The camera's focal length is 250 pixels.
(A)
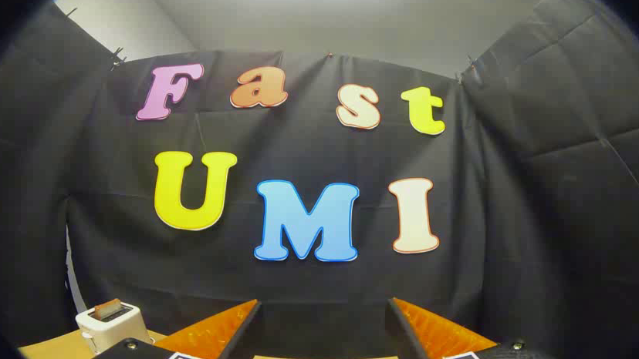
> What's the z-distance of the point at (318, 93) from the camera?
Somewhere near 0.918 m.
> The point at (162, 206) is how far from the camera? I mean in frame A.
That's 0.730 m.
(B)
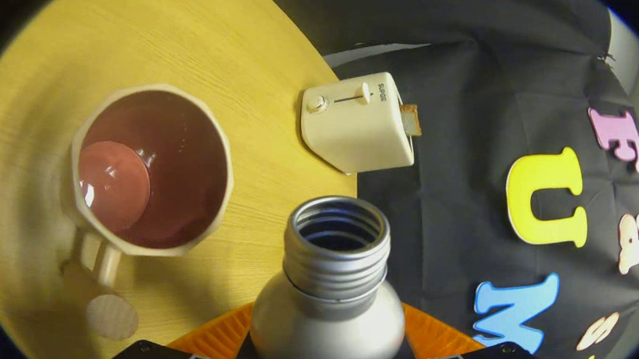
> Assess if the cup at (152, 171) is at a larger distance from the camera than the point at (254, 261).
No
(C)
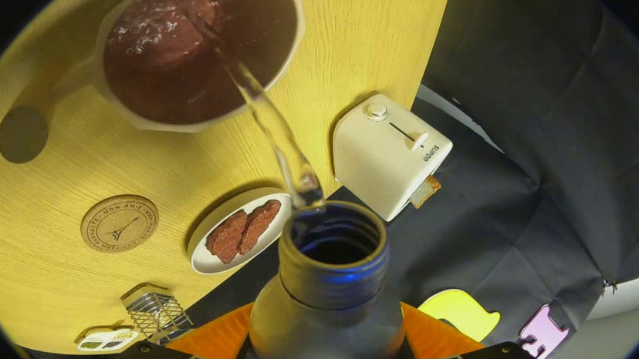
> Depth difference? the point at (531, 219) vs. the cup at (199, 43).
It's 0.528 m deeper.
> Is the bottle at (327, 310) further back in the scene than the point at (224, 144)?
No
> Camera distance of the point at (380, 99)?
0.382 m or so.
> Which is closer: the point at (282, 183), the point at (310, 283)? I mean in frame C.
The point at (310, 283) sits closer.
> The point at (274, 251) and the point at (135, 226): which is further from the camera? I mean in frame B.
The point at (274, 251) lies farther out.
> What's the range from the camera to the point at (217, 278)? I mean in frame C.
I'd estimate 0.428 m.
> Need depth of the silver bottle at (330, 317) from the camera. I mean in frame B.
0.071 m, roughly.
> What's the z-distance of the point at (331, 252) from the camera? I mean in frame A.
I'd say 0.746 m.
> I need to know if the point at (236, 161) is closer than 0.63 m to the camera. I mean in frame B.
Yes
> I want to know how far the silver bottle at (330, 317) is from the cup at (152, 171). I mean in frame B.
About 0.174 m.
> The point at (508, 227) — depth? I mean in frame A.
It's 0.651 m away.
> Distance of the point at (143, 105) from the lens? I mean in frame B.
Approximately 0.101 m.
